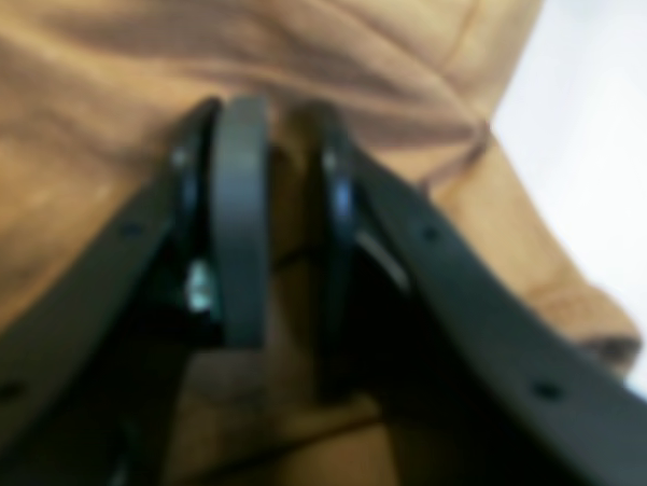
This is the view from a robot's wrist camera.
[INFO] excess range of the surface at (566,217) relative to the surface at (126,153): 3 cm
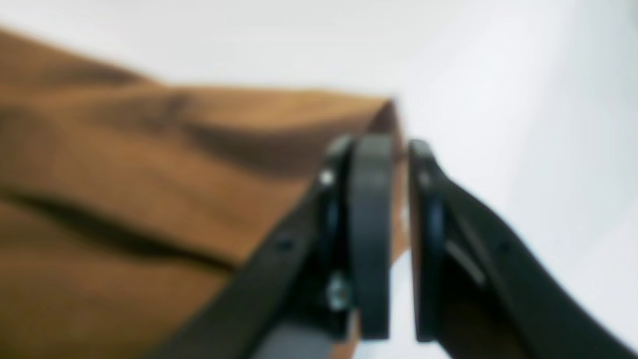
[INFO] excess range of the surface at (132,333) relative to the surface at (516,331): 13 cm
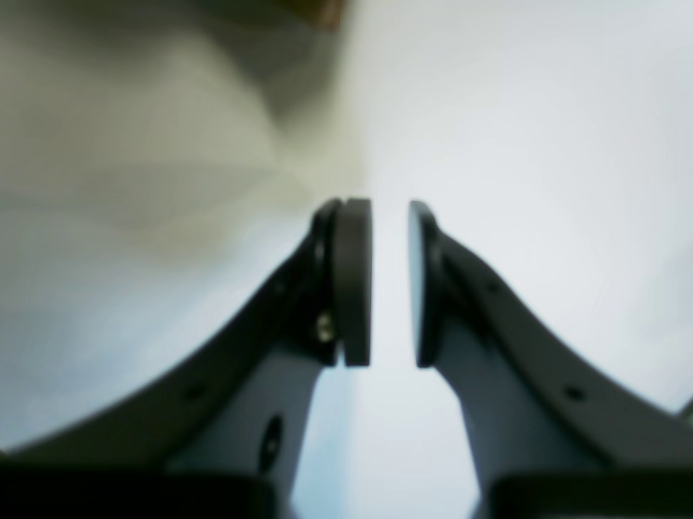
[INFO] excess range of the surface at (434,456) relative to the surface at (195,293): 8 cm
